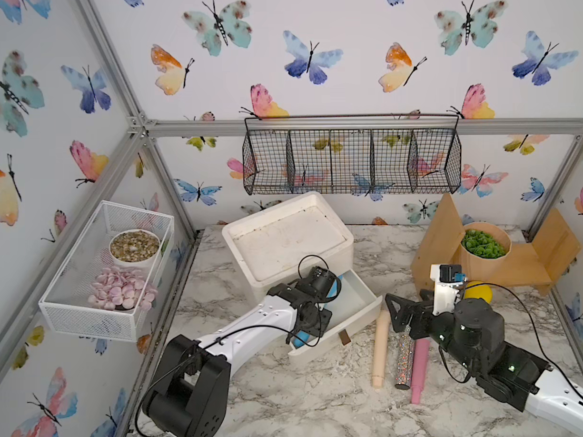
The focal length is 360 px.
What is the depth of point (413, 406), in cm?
86.3
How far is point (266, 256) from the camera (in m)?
0.854
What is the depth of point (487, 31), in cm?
80.8
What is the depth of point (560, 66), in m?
0.858
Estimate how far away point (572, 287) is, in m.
1.080
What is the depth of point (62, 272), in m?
0.629
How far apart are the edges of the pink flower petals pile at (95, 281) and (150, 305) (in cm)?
9.8
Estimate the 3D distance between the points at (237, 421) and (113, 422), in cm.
30.7
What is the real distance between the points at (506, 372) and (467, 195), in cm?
75.7
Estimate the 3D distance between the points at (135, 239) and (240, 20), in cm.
53.0
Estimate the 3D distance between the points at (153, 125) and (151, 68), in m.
0.141
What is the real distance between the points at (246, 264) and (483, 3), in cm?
76.5
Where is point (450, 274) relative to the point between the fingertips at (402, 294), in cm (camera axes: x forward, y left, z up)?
-12.0, -6.4, 4.2
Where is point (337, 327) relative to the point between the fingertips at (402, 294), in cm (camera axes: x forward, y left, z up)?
10.4, 13.4, -8.4
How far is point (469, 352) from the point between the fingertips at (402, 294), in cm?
19.5
